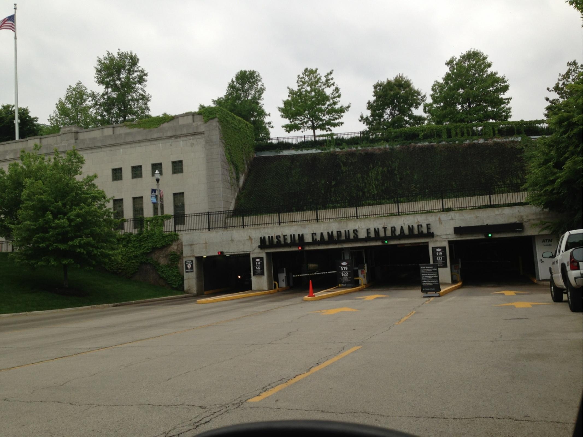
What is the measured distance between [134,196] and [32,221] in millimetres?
17581

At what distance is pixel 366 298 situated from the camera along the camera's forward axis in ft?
74.7

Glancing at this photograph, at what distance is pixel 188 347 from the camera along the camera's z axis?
10641 mm

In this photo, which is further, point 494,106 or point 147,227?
point 494,106

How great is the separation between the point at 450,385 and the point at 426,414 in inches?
51.4

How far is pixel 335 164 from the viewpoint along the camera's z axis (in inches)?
1903

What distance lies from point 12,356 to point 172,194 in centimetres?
3227

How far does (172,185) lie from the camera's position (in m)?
42.4

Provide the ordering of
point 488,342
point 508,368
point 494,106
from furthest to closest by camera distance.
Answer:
point 494,106 > point 488,342 > point 508,368

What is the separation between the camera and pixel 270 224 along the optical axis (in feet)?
120

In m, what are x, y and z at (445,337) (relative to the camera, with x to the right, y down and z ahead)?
(3.18, 2.46, 10.25)

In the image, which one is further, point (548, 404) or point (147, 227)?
point (147, 227)

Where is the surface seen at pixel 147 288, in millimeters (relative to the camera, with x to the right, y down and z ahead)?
(-9636, 4677, 33125)

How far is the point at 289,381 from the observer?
6895 mm

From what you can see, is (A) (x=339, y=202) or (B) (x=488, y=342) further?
(A) (x=339, y=202)

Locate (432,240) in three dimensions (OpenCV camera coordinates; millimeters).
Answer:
(8251, 1272, 29078)

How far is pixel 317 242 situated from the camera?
31.0m

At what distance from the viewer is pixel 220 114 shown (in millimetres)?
42875

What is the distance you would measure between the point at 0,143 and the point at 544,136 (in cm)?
4777

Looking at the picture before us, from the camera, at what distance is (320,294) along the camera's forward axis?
981 inches

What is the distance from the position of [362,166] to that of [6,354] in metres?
39.3

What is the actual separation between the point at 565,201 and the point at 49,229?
84.7ft

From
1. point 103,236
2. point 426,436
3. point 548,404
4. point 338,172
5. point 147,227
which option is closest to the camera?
point 426,436
